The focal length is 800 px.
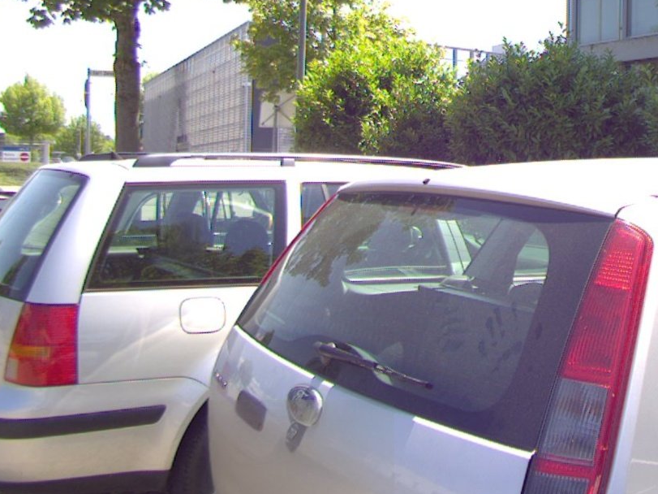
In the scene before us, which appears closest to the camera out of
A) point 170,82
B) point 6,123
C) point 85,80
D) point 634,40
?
point 634,40

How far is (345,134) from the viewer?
514 inches

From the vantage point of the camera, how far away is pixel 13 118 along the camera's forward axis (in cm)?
8279

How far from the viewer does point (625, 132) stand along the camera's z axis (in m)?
9.36

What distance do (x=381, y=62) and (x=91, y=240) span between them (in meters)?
11.0

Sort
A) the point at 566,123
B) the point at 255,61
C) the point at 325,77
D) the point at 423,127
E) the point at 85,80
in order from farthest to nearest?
1. the point at 255,61
2. the point at 85,80
3. the point at 325,77
4. the point at 423,127
5. the point at 566,123

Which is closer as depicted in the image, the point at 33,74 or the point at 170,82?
the point at 170,82

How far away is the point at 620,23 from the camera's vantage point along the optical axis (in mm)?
13047

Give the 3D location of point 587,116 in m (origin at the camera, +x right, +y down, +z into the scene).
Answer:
(3.04, -1.46, 9.05)

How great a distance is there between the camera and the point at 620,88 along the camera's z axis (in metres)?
9.57

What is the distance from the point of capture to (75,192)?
10.5 feet

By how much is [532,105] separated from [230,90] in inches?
1561

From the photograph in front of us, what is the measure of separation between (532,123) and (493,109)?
0.60m

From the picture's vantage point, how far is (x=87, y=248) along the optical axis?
10.6ft

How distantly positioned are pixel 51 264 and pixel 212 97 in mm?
49424

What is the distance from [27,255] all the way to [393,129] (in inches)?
361

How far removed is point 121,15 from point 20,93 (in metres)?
78.0

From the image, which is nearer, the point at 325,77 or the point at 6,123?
the point at 325,77

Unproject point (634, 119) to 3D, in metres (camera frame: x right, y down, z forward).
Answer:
(3.78, -1.50, 9.37)

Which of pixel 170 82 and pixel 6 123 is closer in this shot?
pixel 170 82

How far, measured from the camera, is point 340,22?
64.5 ft

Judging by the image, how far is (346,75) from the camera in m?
13.4

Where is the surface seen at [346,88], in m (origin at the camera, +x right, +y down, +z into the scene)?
(0.30, -2.51, 13.27)
